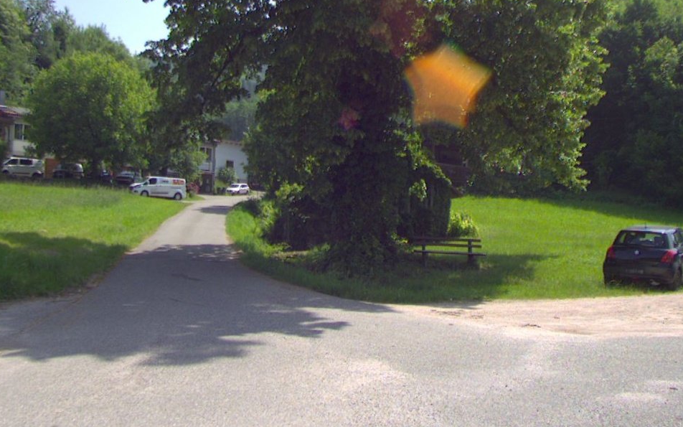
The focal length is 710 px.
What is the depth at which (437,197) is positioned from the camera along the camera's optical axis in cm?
3179

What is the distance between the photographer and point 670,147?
51681 millimetres

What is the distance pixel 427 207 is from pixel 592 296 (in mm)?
16246

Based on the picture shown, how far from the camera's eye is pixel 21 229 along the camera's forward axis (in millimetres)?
20788

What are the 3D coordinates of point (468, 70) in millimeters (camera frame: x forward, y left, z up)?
(18805, -3245, 3553)

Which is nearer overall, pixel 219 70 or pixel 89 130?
pixel 219 70

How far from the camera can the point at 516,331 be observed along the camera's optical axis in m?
10.2

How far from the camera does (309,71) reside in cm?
1677

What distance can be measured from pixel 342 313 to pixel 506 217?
90.6 feet

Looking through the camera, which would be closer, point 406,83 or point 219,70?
point 406,83

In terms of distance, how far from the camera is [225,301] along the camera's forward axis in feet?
39.6

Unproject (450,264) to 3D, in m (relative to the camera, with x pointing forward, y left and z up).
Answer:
(20.49, -3.05, -1.39)

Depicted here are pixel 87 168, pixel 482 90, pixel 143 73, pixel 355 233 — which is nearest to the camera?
pixel 482 90

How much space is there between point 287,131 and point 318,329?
809cm

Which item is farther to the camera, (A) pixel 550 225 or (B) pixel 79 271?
(A) pixel 550 225

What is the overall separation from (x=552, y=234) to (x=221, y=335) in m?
24.0

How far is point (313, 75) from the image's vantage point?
1689 cm

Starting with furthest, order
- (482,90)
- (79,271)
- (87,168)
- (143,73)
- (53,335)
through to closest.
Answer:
(87,168) > (143,73) > (482,90) > (79,271) > (53,335)

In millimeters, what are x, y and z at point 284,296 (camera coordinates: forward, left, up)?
(12994, 1056, -1457)

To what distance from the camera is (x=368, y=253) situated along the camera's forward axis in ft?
66.3

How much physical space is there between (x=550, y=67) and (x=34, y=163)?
58.8m

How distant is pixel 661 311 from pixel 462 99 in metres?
11.4

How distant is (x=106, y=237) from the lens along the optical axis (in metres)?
24.6
